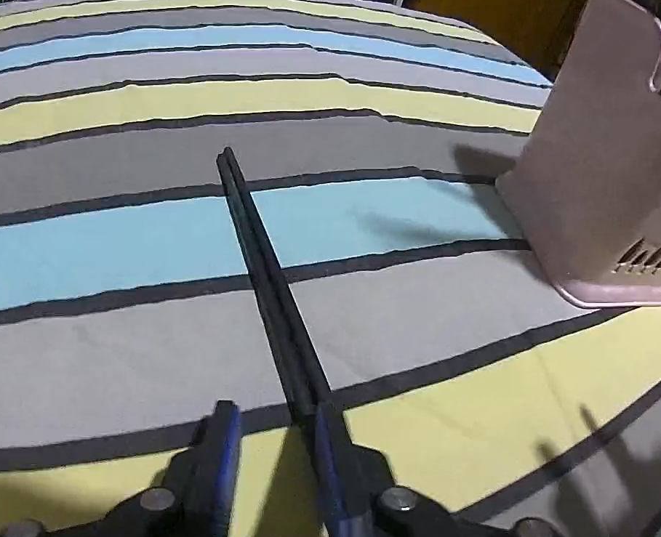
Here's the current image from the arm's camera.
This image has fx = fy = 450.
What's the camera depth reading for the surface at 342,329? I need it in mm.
156mm
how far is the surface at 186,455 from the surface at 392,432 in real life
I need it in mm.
69mm
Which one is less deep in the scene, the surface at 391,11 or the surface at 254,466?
the surface at 254,466
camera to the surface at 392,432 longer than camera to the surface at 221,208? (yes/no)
no
